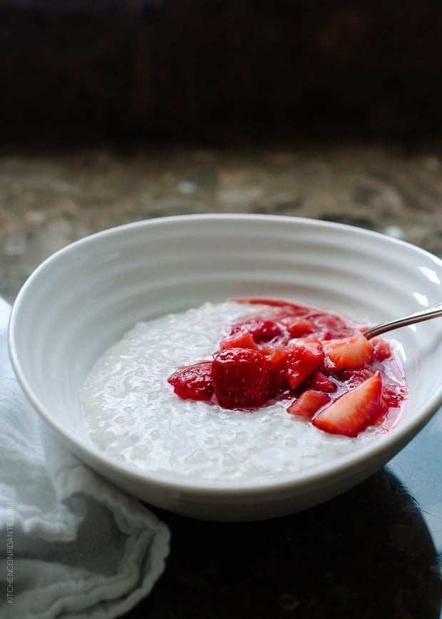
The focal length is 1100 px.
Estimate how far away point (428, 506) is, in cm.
37.4
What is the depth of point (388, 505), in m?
0.373
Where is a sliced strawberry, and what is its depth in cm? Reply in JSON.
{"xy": [352, 408], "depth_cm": 38.3}
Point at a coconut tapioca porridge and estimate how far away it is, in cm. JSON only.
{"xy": [243, 390], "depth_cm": 38.8}
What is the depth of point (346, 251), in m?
0.477
